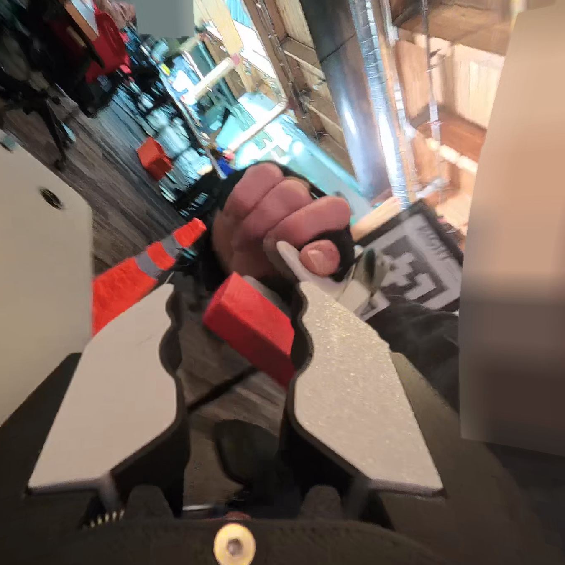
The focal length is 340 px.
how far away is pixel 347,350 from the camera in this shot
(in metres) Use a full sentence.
Relative to the camera, pixel 347,350 sits at a depth of 0.09 m.

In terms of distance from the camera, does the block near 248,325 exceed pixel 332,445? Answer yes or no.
yes

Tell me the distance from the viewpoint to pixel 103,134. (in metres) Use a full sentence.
The range from the camera to pixel 103,134 is 3.47 m.

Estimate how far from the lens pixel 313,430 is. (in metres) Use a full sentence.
The distance from the camera to pixel 313,430 is 0.07 m.

